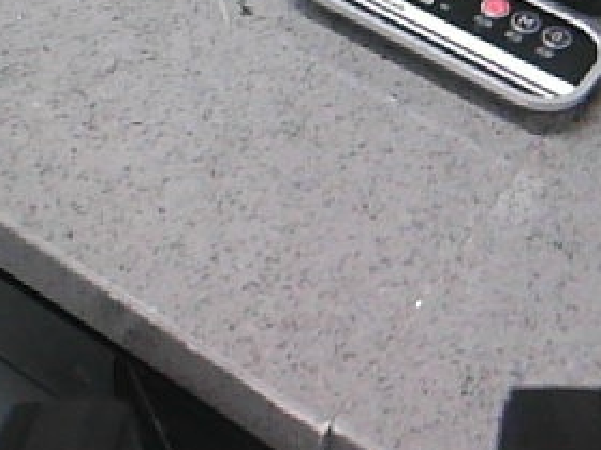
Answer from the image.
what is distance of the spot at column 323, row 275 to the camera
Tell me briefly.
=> The distance between the lens and the spot at column 323, row 275 is 0.388 m.
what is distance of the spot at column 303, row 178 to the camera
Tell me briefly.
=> The distance between the lens and the spot at column 303, row 178 is 0.414 m.
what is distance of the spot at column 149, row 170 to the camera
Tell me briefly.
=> The distance between the lens and the spot at column 149, row 170 is 0.413 m.
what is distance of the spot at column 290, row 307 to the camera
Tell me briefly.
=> The distance between the lens and the spot at column 290, row 307 is 0.380 m.
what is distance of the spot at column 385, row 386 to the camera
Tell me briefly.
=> The distance between the lens and the spot at column 385, row 386 is 0.363 m.
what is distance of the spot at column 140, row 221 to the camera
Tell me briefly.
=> The distance between the lens and the spot at column 140, row 221 is 0.398 m.
